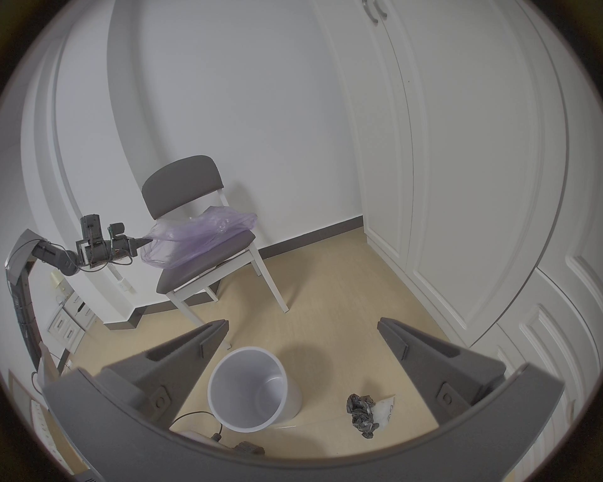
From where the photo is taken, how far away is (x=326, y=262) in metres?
0.98

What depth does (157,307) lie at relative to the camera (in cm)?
90.5

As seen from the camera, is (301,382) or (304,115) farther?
(304,115)

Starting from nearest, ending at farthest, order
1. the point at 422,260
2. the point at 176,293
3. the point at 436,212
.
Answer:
the point at 436,212
the point at 176,293
the point at 422,260

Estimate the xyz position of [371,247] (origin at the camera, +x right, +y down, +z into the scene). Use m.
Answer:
(0.439, 0.039, 0.973)

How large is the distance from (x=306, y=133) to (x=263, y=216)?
0.57 meters

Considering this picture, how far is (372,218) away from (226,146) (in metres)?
0.90

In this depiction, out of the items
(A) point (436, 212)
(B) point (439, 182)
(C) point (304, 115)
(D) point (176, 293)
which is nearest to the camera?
(B) point (439, 182)

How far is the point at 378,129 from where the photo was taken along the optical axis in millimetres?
485

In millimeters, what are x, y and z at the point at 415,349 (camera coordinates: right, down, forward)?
(53, 50, 56)

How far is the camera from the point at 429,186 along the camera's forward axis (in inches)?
14.82

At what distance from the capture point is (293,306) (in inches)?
30.53

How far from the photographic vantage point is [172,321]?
2.758 feet

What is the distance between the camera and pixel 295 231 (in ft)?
3.69

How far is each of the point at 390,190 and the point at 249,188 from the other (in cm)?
76.2

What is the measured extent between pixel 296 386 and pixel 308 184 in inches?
39.14

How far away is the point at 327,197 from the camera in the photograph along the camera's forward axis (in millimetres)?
1041

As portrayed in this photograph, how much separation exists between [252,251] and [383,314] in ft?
1.92

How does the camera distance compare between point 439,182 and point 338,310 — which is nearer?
point 439,182

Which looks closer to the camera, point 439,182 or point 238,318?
point 439,182

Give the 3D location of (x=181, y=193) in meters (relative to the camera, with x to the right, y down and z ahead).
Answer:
(-0.562, -0.225, 0.639)

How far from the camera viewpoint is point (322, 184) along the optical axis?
0.99 metres

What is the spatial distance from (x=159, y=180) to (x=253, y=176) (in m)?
0.51
